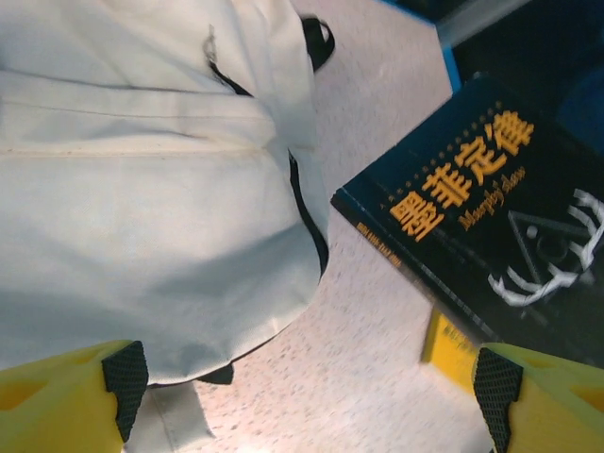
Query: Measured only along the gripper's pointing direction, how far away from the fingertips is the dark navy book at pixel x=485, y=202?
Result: Looks like 5.8 inches.
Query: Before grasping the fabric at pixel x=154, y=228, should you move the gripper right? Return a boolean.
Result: False
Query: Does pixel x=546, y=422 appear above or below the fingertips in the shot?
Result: Pixel x=546, y=422 appears below the fingertips in the shot.
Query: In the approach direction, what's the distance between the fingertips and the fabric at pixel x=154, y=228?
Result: It's 6.4 inches.
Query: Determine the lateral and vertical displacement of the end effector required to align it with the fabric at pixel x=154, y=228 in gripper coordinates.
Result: Move the gripper 4.3 inches to the left and 1.9 inches down.
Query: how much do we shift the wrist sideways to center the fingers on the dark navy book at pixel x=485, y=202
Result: Maybe 4.4 inches to the right.
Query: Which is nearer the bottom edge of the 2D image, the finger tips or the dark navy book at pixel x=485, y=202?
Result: The finger tips are nearer the bottom of the 2D image than the dark navy book at pixel x=485, y=202.
